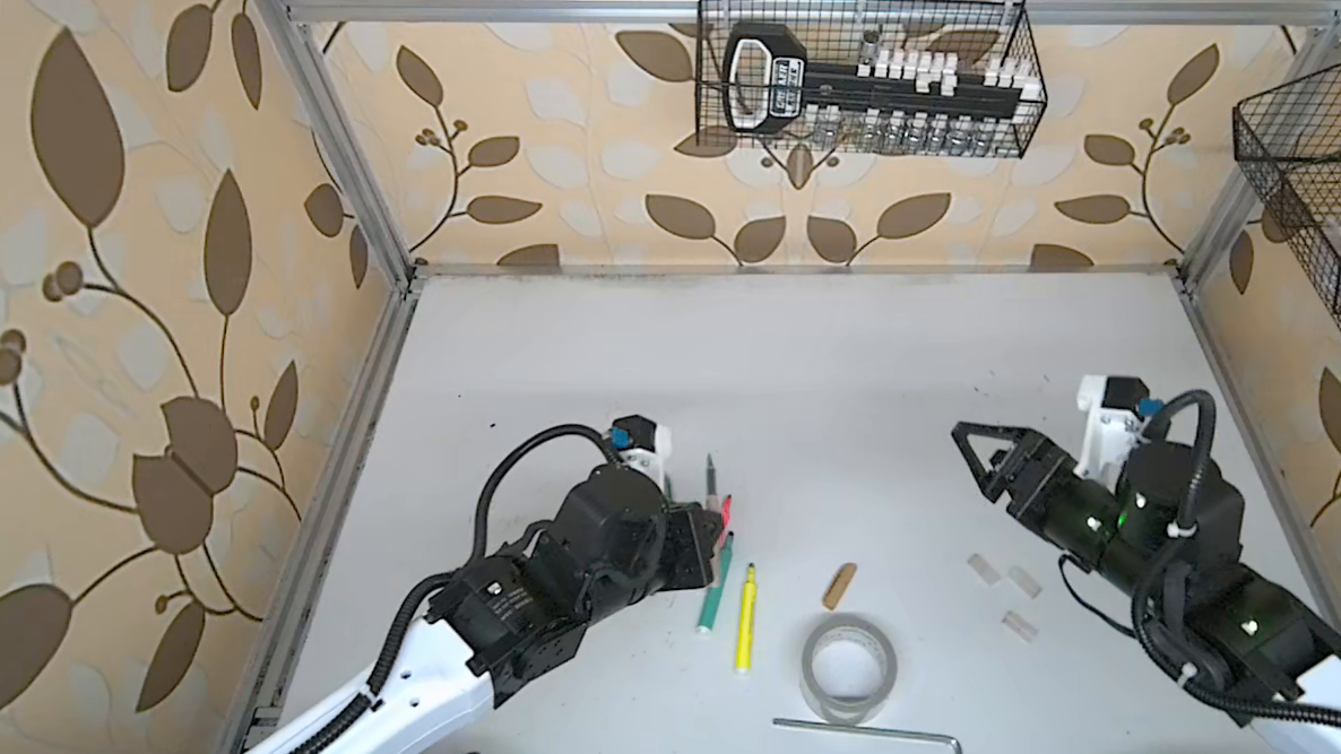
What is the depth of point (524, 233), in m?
1.213
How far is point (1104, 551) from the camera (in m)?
0.606
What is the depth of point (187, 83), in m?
0.818
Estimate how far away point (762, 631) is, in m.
0.886
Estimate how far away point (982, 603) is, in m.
0.912
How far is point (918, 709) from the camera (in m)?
0.844
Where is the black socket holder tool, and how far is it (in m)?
(770, 85), 0.853 m
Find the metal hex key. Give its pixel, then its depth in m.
(877, 731), 0.823 m
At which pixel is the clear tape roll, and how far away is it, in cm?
(850, 667), 86.3 cm
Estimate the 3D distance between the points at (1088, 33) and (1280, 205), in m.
0.308
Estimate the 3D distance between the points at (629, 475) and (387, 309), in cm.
81.2
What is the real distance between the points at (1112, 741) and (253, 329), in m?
0.994
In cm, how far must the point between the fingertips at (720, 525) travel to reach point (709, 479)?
4.4
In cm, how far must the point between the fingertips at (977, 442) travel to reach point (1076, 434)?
10.1
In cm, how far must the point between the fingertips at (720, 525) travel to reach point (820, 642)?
19.0
